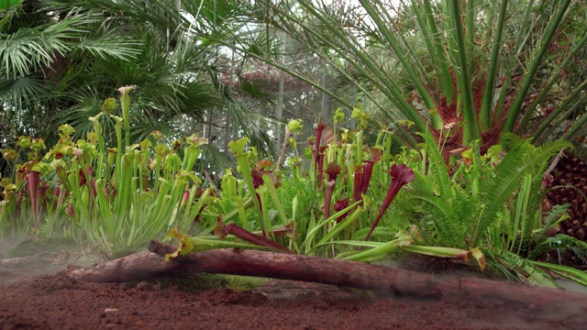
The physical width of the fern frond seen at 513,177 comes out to 0.09 meters.
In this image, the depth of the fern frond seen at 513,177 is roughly 2.56 meters.
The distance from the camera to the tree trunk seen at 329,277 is 2.37 meters.
